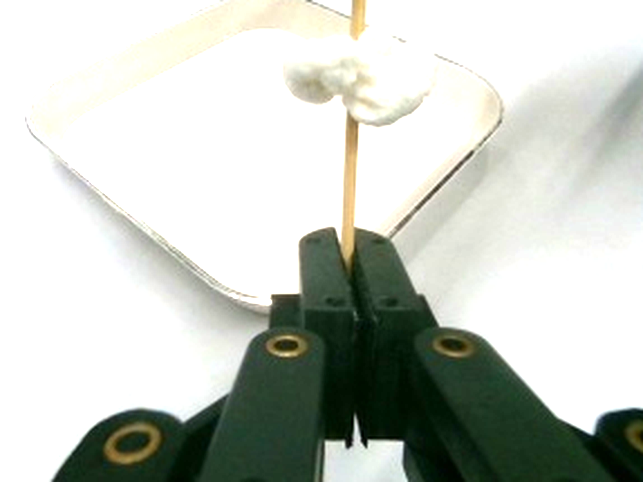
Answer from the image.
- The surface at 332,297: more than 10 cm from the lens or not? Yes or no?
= no
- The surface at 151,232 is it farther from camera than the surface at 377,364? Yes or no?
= yes
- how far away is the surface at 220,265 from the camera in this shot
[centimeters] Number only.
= 16.2
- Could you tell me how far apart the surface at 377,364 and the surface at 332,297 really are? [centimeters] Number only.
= 1.3
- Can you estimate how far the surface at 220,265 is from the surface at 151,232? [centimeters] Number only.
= 2.6
